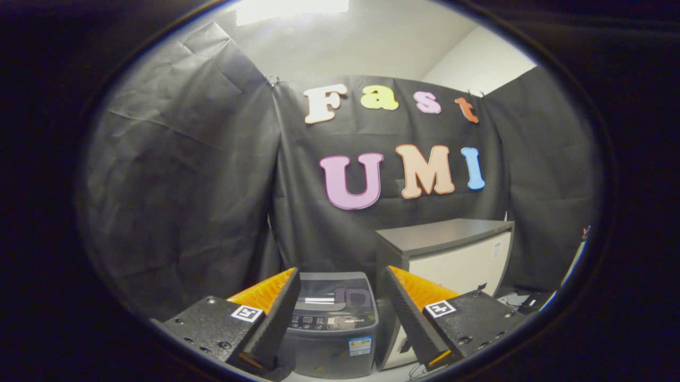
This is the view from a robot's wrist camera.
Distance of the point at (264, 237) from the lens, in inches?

Approximately 26.5 inches.

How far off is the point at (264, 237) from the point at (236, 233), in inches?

Approximately 7.7 inches.

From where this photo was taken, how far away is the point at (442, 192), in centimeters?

Approximately 71.6 centimeters.

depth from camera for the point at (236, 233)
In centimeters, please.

Approximately 48.7 centimeters.

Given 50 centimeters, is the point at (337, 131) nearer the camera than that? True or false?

False.

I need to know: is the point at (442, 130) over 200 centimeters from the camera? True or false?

False.

